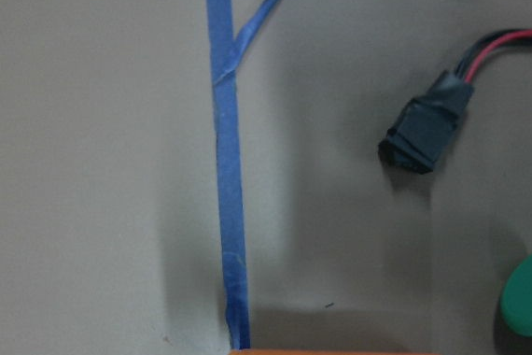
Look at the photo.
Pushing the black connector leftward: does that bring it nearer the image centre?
yes
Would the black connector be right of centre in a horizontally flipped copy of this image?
no
